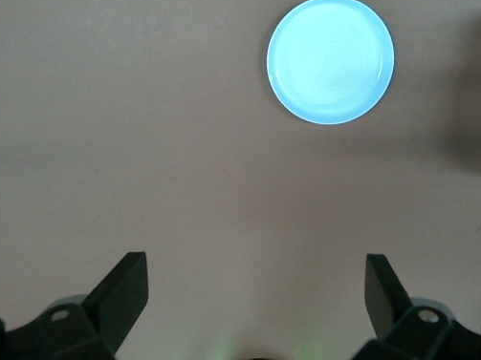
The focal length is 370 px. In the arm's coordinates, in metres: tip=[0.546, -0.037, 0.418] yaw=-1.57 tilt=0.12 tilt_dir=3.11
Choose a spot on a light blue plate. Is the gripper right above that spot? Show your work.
Light blue plate: at (330, 50)
Spot straight below the gripper: (273, 118)
Gap right in the picture ~ 0.086 m
Gap up in the picture ~ 0.103 m
Picture right, in the arm's axes = (cos(yaw), sin(yaw)) = (cos(-1.57), sin(-1.57)) = (0.001, -1.000)
Picture up, in the arm's axes = (-sin(yaw), cos(yaw)) = (1.000, 0.001)
Move = gap right * picture right + gap up * picture up = 0.086 * (0.001, -1.000) + 0.103 * (1.000, 0.001) = (0.103, -0.086) m
New position = tip + move = (0.546, -0.037) + (0.103, -0.086) = (0.649, -0.123) m
Distance to move = sqrt(0.103**2 + (-0.086)**2) = 0.134 m
Lined up (within 0.02 m)? 0.134 >= 0.02, so no
